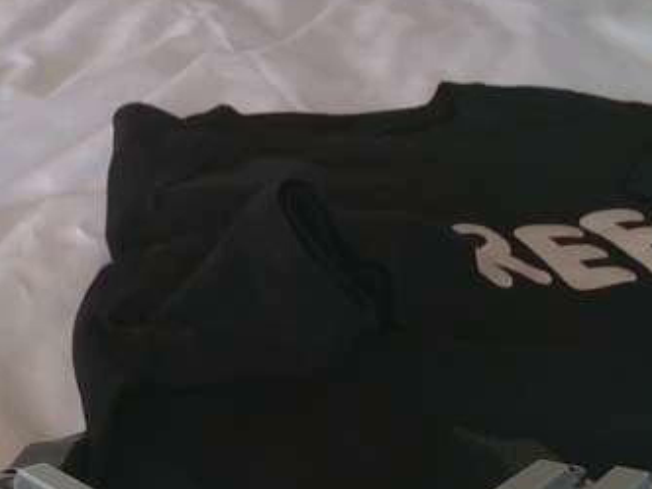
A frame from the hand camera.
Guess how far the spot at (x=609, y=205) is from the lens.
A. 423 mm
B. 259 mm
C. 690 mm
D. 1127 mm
A
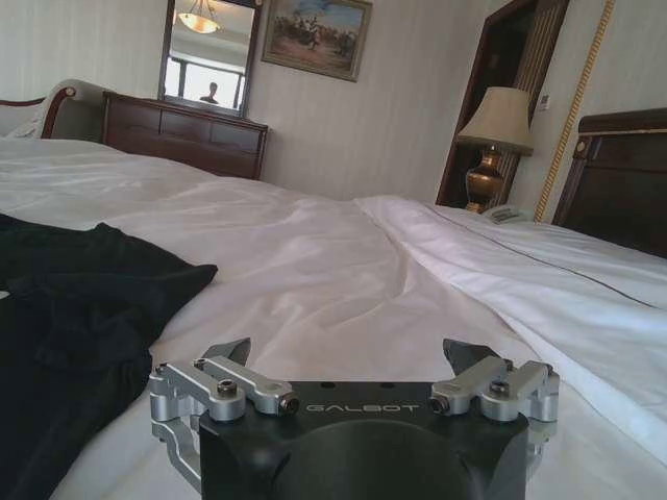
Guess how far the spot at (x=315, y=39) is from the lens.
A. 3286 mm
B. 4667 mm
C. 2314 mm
A
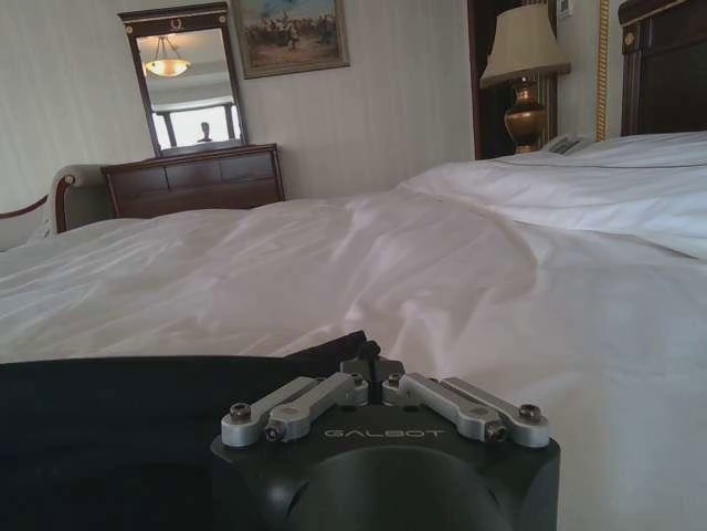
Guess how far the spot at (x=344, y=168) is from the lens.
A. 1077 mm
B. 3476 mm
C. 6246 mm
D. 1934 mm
B
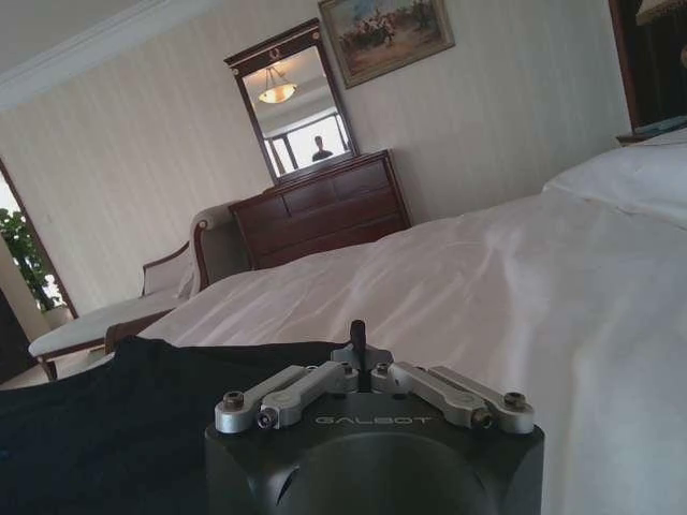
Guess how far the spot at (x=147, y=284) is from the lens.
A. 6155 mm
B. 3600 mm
B
